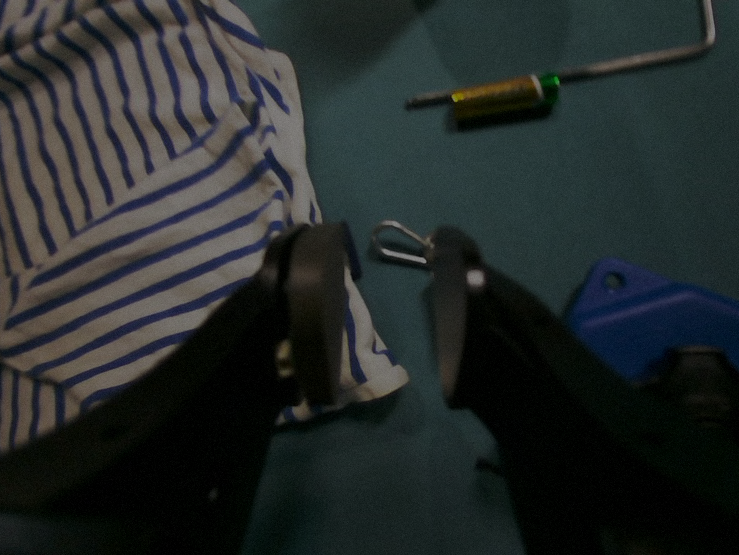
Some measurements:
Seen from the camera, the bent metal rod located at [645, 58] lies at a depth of 19 cm.
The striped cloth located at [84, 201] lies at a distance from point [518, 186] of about 26 cm.
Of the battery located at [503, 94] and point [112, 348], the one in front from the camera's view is the battery located at [503, 94].
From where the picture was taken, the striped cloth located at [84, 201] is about 27 cm away.
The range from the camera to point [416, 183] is 22 cm.
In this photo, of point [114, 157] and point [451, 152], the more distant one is point [114, 157].
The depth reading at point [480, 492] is 20 cm.
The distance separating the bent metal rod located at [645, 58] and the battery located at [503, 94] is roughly 7 cm.
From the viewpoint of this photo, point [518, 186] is 21 cm away.
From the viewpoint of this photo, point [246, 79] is 24 cm away.
